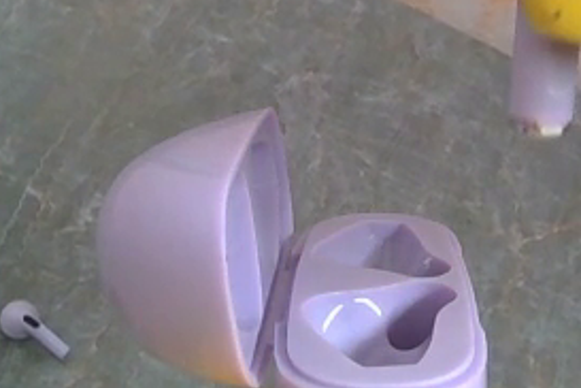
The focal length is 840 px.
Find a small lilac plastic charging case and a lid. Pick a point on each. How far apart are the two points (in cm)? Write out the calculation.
Small lilac plastic charging case: pixel (360, 305), depth ~ 8.2 cm
Lid: pixel (194, 222), depth ~ 7.2 cm
Offset across the image ~ 1.7 cm
Depth offset = 8.2 - 7.2 = 1.0 cm
Total distance = sqrt(offset across the image**2 + depth offset**2) = sqrt(1.7**2 + 1.0**2) = 2.0 cm
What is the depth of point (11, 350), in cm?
34.4
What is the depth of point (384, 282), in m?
0.085
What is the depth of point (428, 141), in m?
0.548
